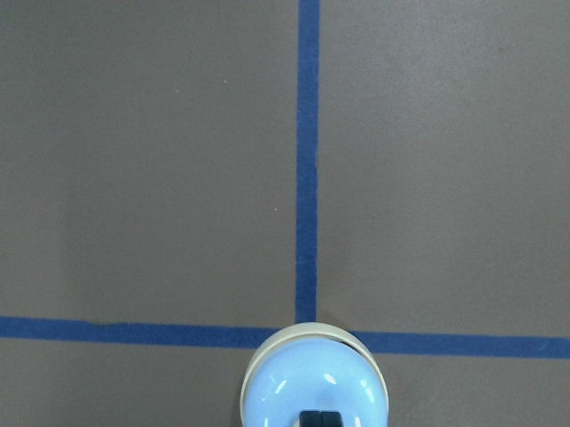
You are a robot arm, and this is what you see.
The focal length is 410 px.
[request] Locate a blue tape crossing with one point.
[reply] 305,307
